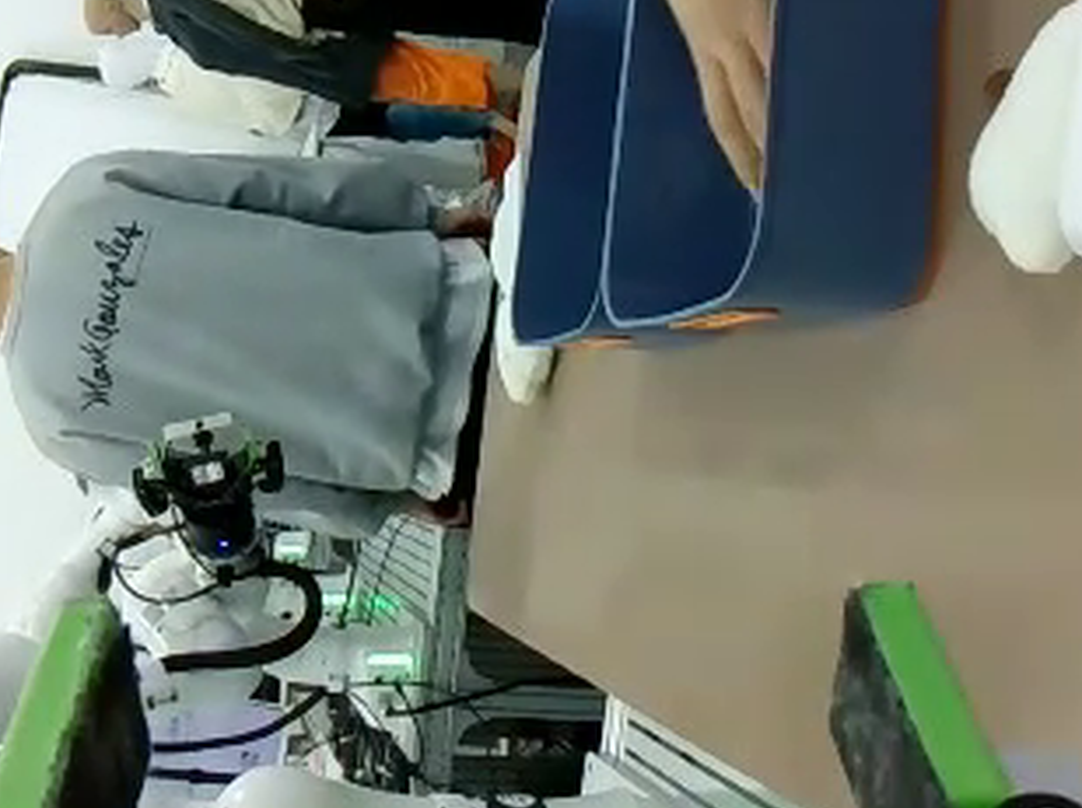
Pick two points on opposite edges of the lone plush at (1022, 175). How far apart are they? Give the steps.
True span ≈ 7.7 cm
Endpoints: (1018, 266), (1028, 49)
Span in the image = √((1028 - 1018)² + (266 - 49)²) = 217 px
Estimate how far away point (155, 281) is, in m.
1.653
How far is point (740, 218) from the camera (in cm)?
73.9
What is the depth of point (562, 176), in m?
0.917
